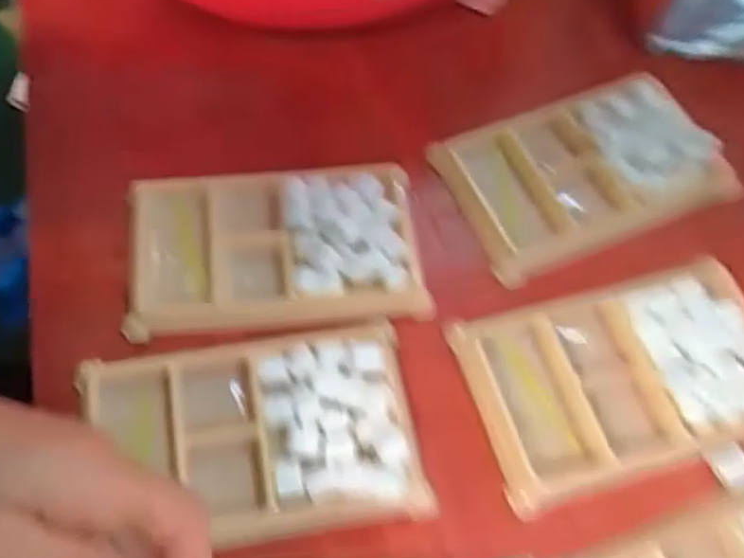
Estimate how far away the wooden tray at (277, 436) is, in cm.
28.2
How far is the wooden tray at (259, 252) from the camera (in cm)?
32.3
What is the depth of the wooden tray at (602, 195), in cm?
34.2
